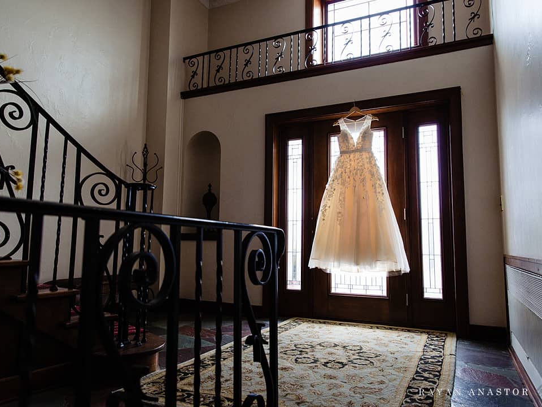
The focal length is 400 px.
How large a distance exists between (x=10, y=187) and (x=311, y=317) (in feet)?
9.85

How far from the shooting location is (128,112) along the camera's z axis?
15.0 ft

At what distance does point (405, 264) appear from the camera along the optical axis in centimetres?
344

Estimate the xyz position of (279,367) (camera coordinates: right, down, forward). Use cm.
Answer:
(5, 102, 249)

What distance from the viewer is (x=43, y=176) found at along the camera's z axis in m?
2.23

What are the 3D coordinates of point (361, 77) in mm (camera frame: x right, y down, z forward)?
(914, -1273, 4047)

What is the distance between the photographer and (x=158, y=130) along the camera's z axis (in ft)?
15.5

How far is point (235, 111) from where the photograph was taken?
4.68 metres

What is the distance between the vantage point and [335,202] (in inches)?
147

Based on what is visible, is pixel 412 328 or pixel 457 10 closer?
pixel 412 328

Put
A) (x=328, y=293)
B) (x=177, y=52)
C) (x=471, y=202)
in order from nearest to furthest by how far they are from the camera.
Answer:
(x=471, y=202), (x=328, y=293), (x=177, y=52)

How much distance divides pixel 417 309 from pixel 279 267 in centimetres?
143

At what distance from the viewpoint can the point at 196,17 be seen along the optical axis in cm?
553

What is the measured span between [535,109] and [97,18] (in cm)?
418

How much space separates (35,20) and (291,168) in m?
2.79

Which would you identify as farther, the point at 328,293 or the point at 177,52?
the point at 177,52

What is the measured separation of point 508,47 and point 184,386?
2.90 metres

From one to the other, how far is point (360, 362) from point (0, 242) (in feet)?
9.41

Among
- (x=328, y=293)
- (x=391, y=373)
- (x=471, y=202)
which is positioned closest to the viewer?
(x=391, y=373)

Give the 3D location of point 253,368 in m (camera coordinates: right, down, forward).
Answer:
(-0.11, 1.02, 2.49)

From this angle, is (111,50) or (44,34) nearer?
(44,34)

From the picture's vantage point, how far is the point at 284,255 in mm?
4329

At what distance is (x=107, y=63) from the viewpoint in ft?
14.2
